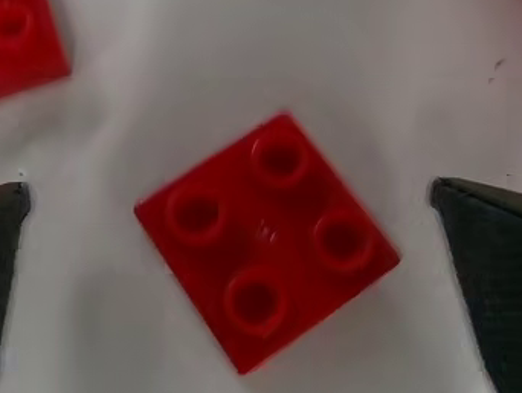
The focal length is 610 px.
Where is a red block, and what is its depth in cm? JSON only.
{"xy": [266, 239], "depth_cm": 10.5}
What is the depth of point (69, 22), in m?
0.147
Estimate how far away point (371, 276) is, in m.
0.103
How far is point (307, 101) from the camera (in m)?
0.137
